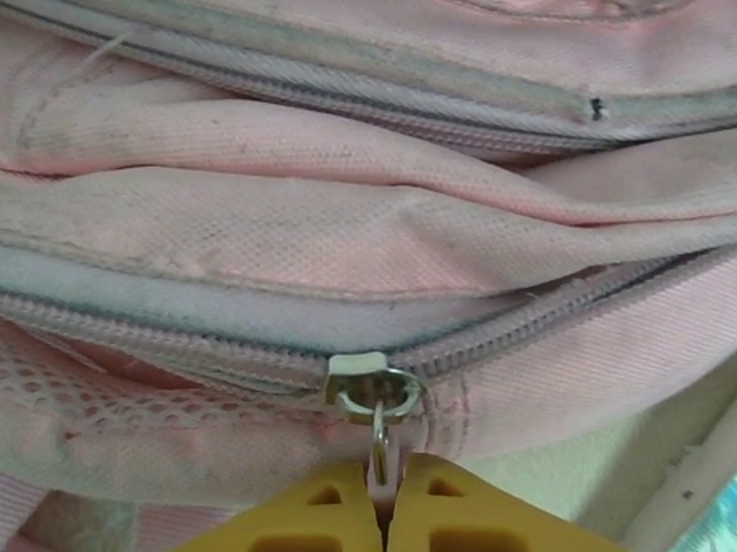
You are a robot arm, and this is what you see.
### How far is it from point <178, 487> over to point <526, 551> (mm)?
~49 mm

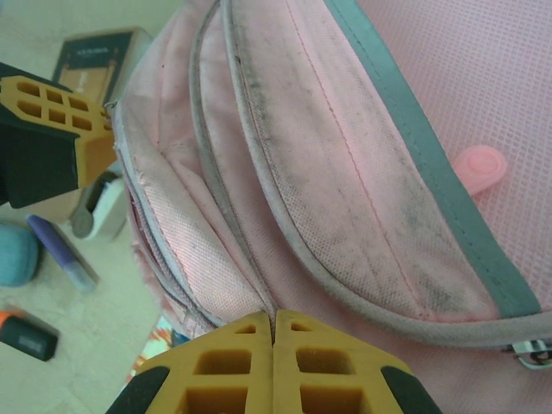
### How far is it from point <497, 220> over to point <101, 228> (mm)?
~300 mm

